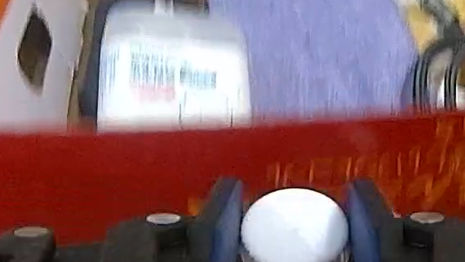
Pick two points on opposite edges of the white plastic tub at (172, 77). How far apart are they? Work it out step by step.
True size ≈ 6.4 cm
Opposite edges: (97, 66), (247, 60)
Size in the image = √((247 - 97)² + (66 - 60)²) = 150 px
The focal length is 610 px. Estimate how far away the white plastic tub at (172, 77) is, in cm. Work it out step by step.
Distance from the camera = focal length × true size / size in the image = 610 × 6.4 / 150 = 26.0 cm
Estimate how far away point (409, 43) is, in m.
0.30
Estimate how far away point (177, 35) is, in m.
0.26
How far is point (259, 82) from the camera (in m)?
0.31
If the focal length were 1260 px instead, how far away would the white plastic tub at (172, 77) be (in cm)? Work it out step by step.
Distance from the camera = focal length × true size / size in the image = 1260 × 6.4 / 150 = 53.8 cm
